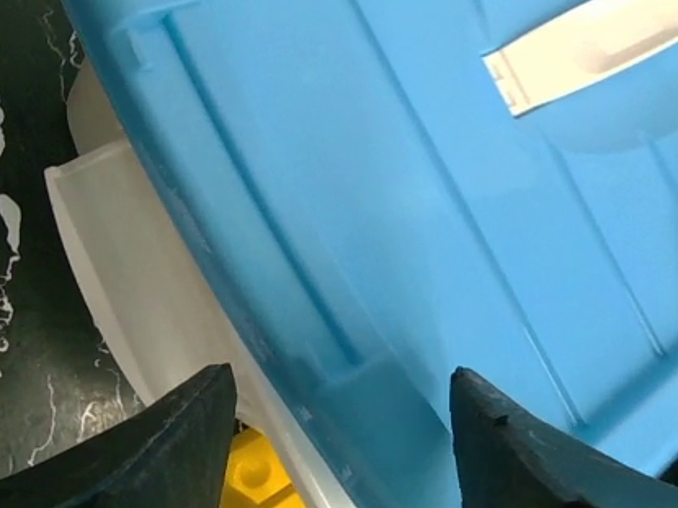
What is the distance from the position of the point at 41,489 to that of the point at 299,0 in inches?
5.35

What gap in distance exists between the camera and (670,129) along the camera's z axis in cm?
22.1

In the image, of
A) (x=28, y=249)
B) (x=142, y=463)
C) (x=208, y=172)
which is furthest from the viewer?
(x=28, y=249)

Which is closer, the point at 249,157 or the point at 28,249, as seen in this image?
the point at 249,157

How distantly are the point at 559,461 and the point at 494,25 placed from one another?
15.1cm

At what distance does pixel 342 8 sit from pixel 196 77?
0.163 feet

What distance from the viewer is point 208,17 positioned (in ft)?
0.506

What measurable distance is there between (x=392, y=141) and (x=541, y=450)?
0.102 m

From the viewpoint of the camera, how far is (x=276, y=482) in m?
0.350

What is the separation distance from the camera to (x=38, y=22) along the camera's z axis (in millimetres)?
310

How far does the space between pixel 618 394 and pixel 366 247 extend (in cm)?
9.0

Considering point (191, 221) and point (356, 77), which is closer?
point (191, 221)

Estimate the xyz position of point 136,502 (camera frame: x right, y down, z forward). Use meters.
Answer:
(-0.026, 0.032, 0.080)

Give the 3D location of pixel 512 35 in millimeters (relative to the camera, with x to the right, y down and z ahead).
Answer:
(54, -68, 202)

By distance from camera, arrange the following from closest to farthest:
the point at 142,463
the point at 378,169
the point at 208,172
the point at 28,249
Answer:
the point at 142,463
the point at 208,172
the point at 378,169
the point at 28,249

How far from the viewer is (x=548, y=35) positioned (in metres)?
0.204

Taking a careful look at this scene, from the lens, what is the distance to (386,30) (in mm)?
181

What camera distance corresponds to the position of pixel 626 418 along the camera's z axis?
178mm

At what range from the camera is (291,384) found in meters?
0.144

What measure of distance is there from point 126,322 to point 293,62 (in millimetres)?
86

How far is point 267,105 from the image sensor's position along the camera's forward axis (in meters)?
0.157

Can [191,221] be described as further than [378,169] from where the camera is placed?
No

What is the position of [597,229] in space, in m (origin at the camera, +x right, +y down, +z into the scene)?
(0.080, -0.007, 0.196)
